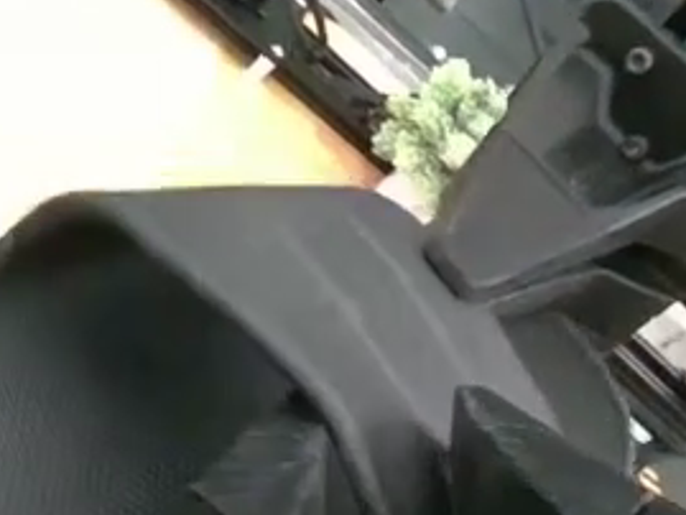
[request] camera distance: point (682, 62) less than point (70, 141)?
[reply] Yes
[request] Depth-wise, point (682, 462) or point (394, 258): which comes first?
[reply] point (394, 258)
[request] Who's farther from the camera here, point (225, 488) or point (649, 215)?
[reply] point (649, 215)
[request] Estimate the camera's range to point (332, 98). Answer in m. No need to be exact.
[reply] 0.65
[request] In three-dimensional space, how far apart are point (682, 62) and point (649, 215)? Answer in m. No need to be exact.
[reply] 0.03
